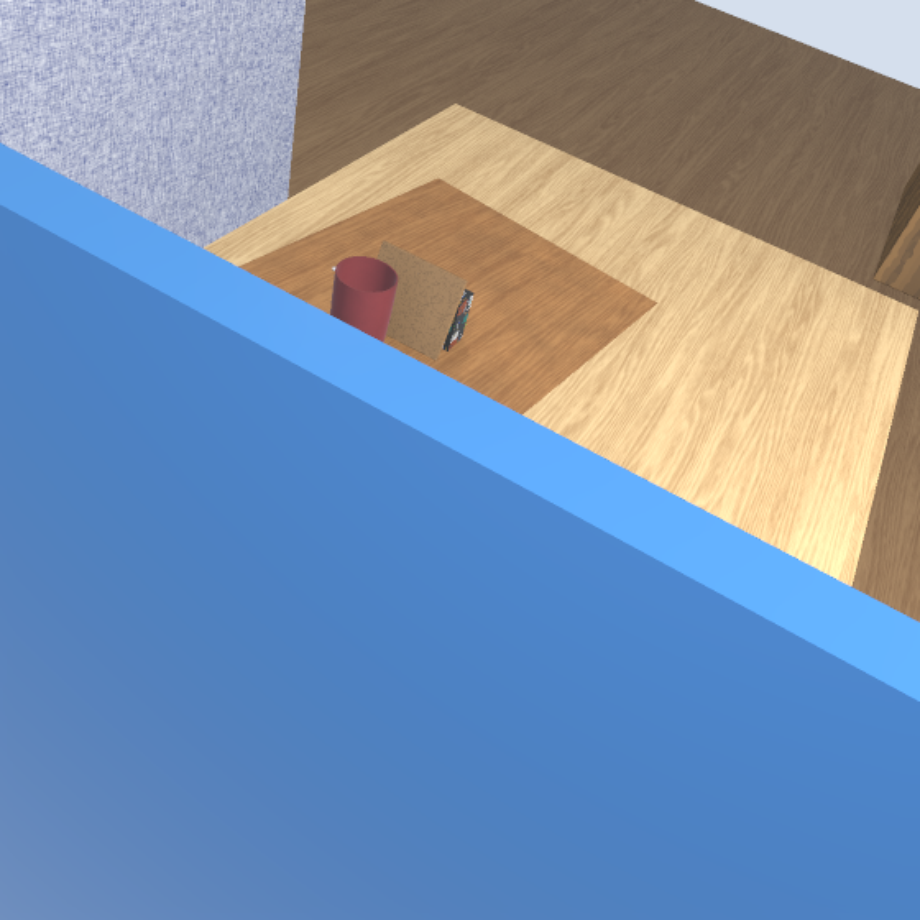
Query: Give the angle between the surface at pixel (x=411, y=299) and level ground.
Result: 71°
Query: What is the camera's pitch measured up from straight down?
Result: 47°
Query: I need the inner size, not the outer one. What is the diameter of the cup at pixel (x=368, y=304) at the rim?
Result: 5.4 centimetres
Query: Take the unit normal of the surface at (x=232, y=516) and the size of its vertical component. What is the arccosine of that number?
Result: 90°
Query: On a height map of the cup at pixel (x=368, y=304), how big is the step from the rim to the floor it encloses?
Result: 7.4 centimetres
